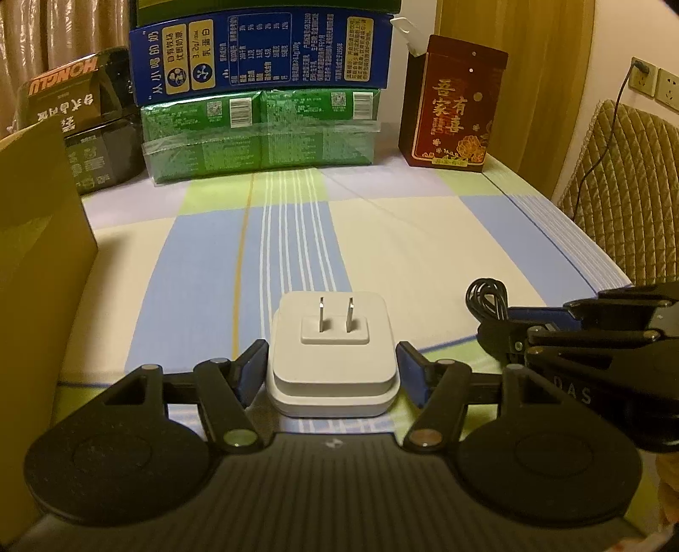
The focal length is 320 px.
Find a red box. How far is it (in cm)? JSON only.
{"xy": [454, 111], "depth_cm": 30.9}
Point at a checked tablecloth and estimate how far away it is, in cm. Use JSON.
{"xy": [425, 238], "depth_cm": 25.5}
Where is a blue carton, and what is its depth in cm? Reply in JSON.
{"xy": [262, 55], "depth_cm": 25.6}
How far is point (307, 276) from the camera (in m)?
0.214
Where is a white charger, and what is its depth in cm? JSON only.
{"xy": [332, 361], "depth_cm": 12.8}
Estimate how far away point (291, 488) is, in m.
0.046
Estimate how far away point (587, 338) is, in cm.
9.8
